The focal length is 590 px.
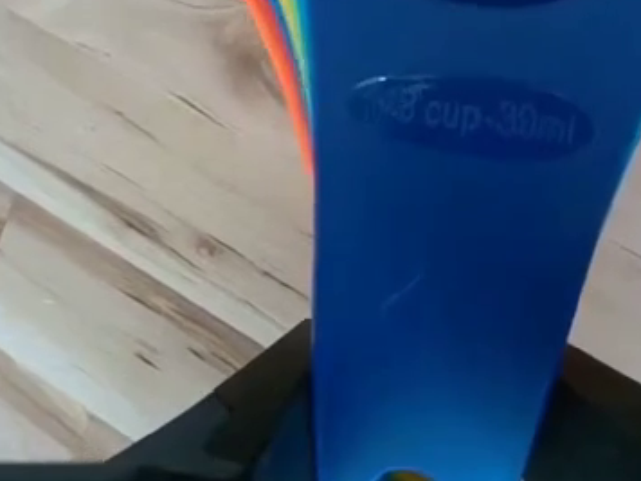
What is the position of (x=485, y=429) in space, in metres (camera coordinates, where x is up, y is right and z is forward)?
(-0.026, 0.023, 0.079)

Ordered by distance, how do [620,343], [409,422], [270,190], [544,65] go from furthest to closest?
1. [270,190]
2. [620,343]
3. [409,422]
4. [544,65]

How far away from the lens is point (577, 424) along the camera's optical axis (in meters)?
0.072

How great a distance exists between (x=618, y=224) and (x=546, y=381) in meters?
0.070

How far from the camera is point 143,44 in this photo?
0.527 feet

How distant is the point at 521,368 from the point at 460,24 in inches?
1.71

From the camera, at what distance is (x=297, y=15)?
6.7 cm

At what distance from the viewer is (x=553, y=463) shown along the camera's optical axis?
7.9 centimetres

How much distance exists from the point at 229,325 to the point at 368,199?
96 millimetres

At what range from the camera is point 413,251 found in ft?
0.234

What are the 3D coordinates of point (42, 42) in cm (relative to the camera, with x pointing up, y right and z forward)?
(5.6, -7.8, 17.0)

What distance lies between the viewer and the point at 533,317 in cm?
7.1

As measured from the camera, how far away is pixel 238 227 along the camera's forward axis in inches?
6.12

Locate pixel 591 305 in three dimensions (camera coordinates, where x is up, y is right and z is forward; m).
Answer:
(-0.015, 0.063, 0.131)

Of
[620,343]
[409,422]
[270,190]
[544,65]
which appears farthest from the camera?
[270,190]

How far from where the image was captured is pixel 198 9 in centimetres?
15.6

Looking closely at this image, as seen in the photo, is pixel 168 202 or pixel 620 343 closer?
pixel 620 343

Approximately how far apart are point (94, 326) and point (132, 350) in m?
0.013

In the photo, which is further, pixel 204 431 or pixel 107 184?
pixel 107 184

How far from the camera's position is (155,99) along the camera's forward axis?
16.1 centimetres

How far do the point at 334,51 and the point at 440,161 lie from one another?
0.67 inches

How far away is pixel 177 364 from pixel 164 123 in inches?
2.58

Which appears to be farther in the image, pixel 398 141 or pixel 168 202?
pixel 168 202
